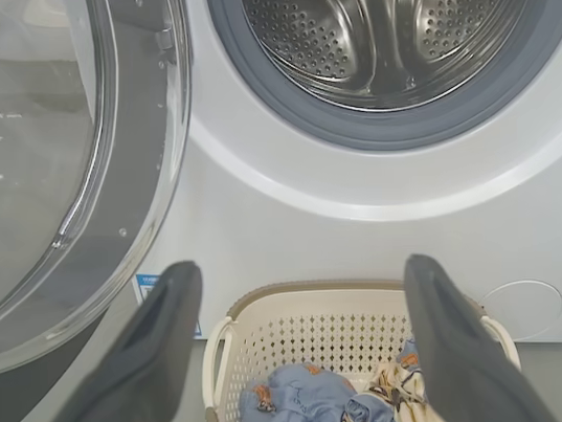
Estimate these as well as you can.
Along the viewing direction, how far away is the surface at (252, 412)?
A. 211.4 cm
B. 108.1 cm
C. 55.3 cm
C
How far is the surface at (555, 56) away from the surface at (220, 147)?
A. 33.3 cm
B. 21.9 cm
A
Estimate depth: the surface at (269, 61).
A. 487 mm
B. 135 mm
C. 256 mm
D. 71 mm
A
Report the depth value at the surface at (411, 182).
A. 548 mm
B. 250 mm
A
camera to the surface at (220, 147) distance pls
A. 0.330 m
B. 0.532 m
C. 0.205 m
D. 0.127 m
B
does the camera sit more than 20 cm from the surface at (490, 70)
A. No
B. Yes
B
